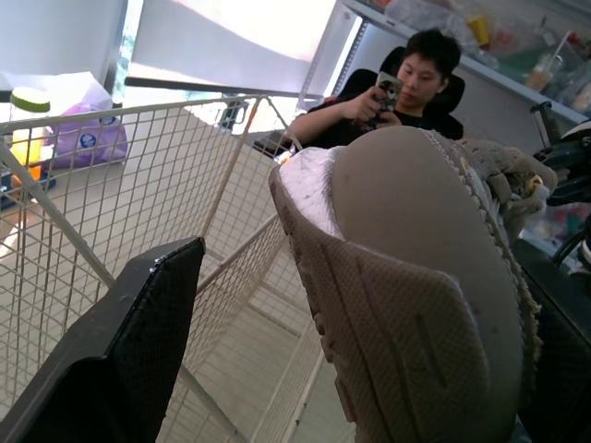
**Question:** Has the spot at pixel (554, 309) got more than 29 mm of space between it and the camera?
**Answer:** yes

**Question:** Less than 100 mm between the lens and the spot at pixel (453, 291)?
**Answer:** yes

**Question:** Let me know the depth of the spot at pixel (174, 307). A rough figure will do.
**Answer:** 77 mm

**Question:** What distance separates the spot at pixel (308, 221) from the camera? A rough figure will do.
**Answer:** 75 mm

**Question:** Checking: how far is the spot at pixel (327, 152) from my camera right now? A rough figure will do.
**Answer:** 97 mm

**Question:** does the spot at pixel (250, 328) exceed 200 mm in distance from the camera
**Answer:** yes

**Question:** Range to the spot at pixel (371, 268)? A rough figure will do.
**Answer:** 62 mm

